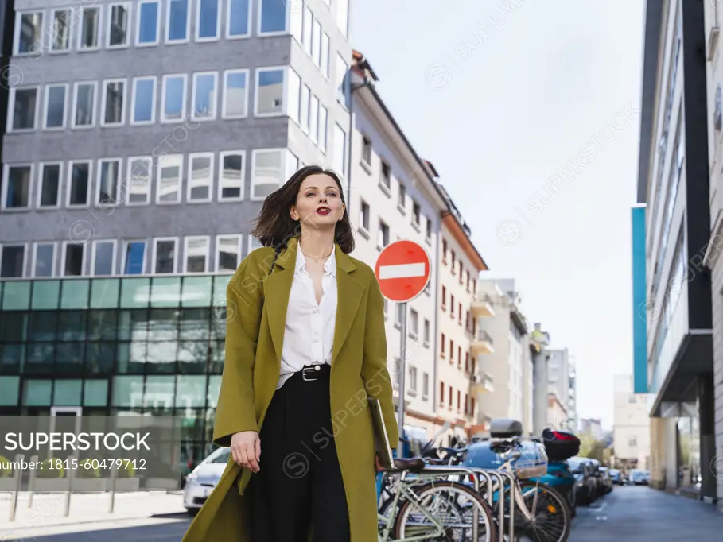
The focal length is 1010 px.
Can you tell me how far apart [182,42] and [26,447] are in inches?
557

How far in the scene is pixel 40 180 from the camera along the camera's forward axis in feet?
109

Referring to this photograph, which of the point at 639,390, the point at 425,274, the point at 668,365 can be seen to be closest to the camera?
the point at 425,274

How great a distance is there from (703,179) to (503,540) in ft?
51.0

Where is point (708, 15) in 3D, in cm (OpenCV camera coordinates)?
(736, -543, 2150)

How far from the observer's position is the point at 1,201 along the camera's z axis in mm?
33483

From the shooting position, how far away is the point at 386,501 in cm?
755

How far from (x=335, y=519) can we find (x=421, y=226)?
41.9m

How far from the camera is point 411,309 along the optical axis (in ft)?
141

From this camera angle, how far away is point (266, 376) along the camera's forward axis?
3.42 meters

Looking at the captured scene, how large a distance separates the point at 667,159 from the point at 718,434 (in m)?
12.8

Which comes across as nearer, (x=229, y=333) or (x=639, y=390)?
(x=229, y=333)

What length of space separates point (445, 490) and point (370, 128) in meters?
30.7

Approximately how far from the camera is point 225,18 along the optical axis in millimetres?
32627

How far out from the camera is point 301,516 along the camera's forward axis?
3.39m

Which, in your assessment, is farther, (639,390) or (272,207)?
(639,390)

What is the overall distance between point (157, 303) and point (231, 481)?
92.6 ft

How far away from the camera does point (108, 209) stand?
32.4 m

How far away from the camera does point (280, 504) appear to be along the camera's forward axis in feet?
11.0

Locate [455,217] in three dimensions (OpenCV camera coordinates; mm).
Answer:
(4754, -2720, 51252)

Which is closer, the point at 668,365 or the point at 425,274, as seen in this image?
the point at 425,274

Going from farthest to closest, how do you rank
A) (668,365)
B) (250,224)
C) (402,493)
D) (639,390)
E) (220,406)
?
(639,390), (668,365), (402,493), (250,224), (220,406)

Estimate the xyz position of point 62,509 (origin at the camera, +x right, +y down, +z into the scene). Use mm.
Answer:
(-5034, 4009, 16982)
